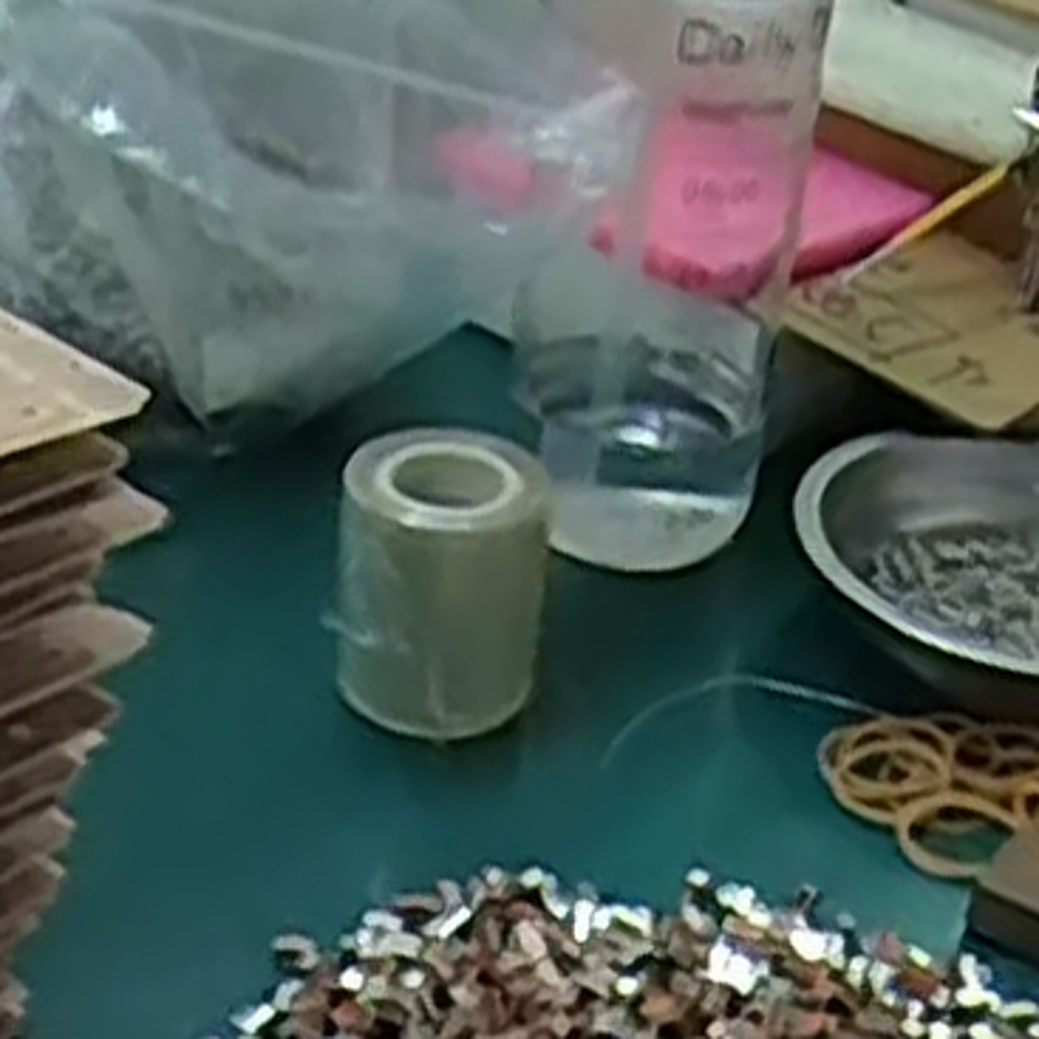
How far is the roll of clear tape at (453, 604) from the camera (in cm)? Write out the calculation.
Opposite edges: (439, 427), (439, 742)
Physical size: about 8.1 cm
Size in pixels = 742 - 427 = 315 px
Focal length: about 1990 px
Distance from the camera = focal length * physical size / size in pixels = 1990 * 8.1 / 315 = 51.2 cm
